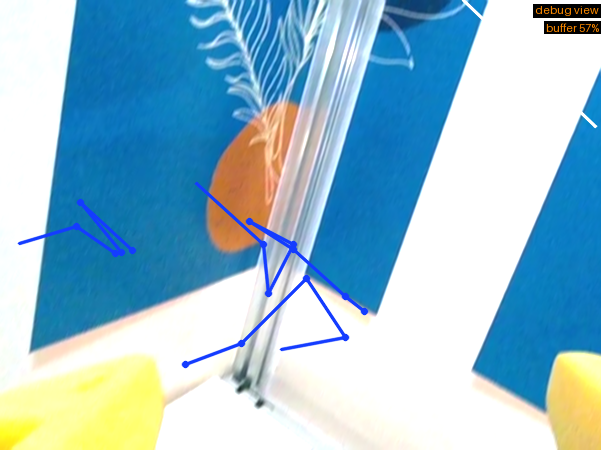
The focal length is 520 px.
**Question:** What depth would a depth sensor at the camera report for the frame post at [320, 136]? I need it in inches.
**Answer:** 21.2

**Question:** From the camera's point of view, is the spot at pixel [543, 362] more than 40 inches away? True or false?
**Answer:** False

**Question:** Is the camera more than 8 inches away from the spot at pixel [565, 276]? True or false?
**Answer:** True

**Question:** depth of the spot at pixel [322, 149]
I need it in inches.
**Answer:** 21.4

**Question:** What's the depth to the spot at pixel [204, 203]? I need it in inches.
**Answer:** 18.5

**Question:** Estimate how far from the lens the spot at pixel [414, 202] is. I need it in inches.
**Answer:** 20.2

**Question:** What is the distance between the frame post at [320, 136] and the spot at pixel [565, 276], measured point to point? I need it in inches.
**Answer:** 10.7

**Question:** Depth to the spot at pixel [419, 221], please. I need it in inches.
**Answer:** 20.2

